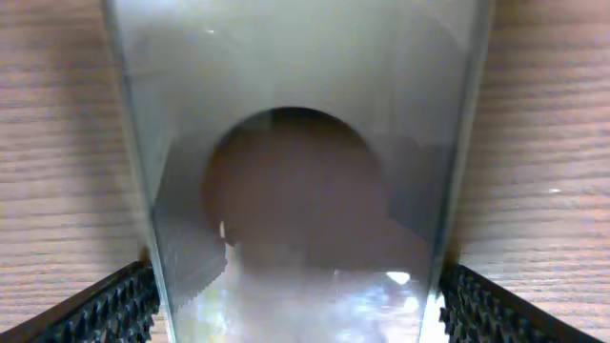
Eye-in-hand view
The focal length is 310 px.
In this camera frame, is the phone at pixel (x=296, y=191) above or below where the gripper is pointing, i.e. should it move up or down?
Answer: Up
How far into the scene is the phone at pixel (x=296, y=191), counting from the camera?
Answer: About 3.3 inches
